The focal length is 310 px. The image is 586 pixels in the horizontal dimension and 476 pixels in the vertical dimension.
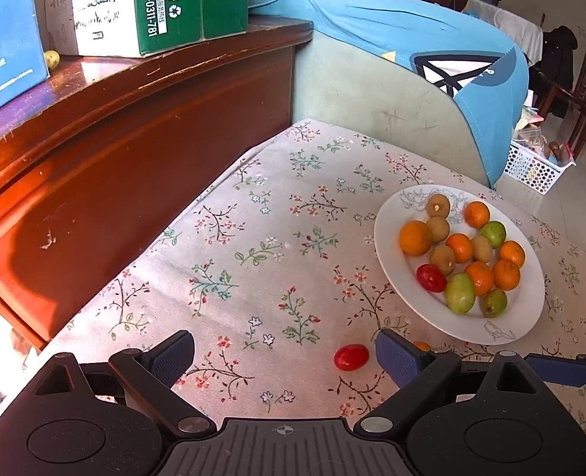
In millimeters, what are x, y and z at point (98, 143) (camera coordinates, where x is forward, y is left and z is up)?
(199, 148, 75)

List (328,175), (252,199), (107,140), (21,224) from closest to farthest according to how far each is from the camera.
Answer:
(21,224)
(107,140)
(252,199)
(328,175)

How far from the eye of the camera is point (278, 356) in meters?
0.221

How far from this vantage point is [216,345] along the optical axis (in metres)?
0.223

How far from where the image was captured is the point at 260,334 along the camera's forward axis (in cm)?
23.3

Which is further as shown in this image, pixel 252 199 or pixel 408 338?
pixel 252 199

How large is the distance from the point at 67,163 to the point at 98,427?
0.205 m

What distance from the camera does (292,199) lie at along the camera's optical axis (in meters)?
0.339

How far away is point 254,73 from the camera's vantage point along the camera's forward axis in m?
0.330

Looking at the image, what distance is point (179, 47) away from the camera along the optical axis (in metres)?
0.209

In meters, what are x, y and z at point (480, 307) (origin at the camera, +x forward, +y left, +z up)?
(0.248, -0.175, -0.061)

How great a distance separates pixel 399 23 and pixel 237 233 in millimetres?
325

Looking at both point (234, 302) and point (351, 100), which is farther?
point (351, 100)

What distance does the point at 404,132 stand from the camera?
0.400m

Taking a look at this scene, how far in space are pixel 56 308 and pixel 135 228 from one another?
0.109 m

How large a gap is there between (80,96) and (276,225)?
0.216m

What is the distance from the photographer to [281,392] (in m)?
0.202

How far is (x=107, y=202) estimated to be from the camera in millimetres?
231

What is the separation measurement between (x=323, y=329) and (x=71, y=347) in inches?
8.47

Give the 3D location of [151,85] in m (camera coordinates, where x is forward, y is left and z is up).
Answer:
(0.203, 0.108, 0.120)

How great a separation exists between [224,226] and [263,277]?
74 millimetres

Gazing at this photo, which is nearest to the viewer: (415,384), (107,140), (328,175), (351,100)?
(415,384)

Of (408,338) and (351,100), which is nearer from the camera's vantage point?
(408,338)
